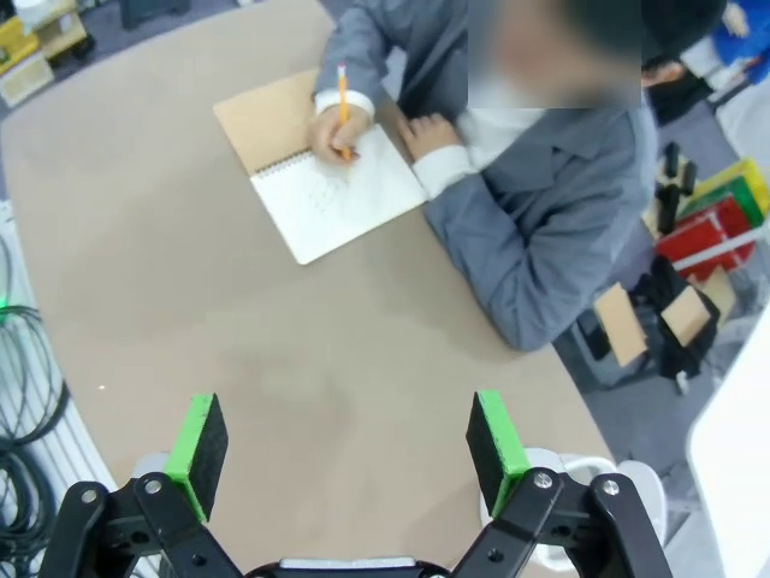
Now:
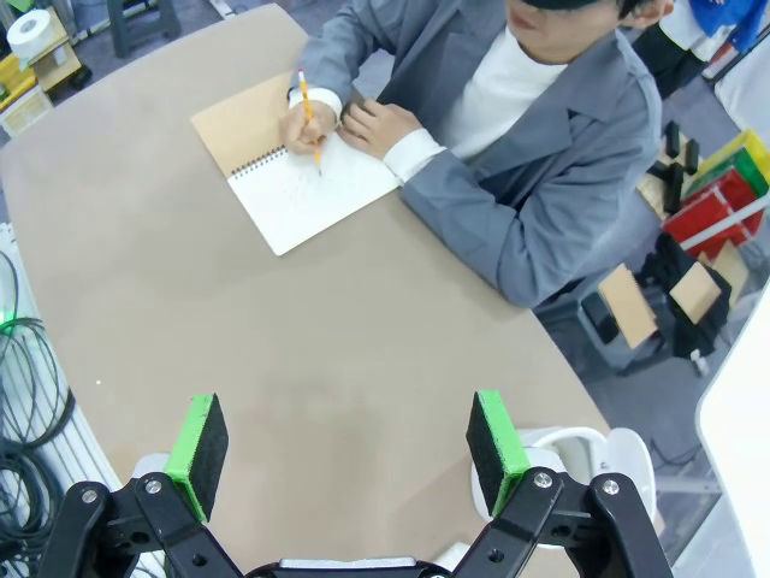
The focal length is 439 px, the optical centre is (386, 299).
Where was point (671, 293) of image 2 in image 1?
[663, 314]
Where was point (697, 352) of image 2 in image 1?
[682, 373]
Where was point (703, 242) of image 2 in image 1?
[694, 265]
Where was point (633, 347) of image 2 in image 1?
[623, 365]
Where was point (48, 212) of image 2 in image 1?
[51, 196]
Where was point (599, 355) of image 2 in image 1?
[590, 371]
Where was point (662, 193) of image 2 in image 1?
[657, 212]
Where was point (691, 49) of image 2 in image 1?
[704, 78]
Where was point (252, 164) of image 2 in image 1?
[278, 164]
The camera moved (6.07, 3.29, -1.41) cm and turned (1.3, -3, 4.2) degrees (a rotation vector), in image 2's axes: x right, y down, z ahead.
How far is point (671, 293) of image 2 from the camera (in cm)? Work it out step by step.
Same point in image 1: (663, 314)
Lens distortion: too large to triangulate
Depth ≈ 123.0 cm
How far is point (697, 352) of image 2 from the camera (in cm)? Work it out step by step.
Same point in image 1: (682, 373)
Lens distortion: too large to triangulate
Depth ≈ 116.4 cm
